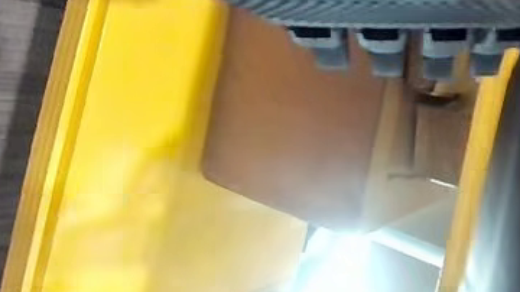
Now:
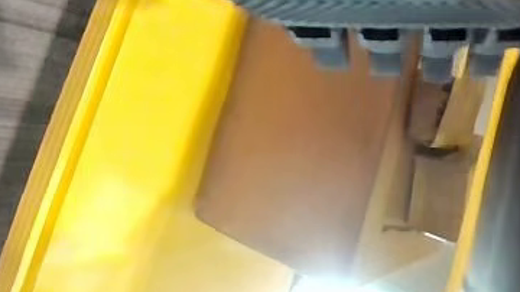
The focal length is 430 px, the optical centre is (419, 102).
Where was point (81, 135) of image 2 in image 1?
[79, 102]
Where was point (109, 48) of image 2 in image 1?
[96, 12]
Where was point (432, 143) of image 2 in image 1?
[432, 92]
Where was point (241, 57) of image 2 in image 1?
[233, 15]
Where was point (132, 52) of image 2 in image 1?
[120, 16]
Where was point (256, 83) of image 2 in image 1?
[250, 41]
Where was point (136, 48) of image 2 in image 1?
[124, 11]
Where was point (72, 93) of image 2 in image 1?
[65, 60]
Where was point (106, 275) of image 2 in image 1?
[121, 237]
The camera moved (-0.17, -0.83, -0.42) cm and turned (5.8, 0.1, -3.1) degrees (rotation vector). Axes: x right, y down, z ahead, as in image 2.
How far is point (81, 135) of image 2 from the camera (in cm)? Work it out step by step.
Match in image 1: (79, 102)
Lens distortion: small
Without the rotation = (79, 102) rotated by (-5.8, -0.1, 3.1) degrees = (76, 127)
Parallax in y = 127 − 135 = -8 px, too small to triangulate
Depth ≈ 48.8 cm
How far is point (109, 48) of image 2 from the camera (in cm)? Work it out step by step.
Match in image 1: (96, 12)
Lens distortion: small
Without the rotation = (96, 12) rotated by (-5.8, -0.1, 3.1) degrees = (105, 40)
Parallax in y = 40 − 48 = -8 px, too small to triangulate
Depth ≈ 48.7 cm
